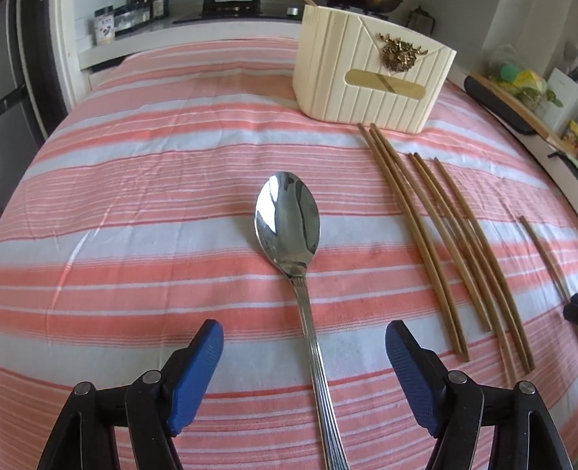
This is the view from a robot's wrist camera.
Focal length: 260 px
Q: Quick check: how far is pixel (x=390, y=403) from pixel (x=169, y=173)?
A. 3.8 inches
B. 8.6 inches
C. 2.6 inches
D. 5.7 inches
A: B
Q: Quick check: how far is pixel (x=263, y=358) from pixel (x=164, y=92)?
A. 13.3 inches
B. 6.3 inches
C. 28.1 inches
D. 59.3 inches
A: A
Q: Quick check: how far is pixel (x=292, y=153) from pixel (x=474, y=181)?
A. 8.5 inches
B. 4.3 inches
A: A
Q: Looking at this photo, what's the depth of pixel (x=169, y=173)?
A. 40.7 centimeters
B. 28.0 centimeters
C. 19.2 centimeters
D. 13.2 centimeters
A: C
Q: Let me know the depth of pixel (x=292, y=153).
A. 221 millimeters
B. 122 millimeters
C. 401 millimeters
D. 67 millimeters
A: A
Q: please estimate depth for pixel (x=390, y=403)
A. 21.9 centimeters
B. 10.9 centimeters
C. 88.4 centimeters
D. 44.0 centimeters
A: B
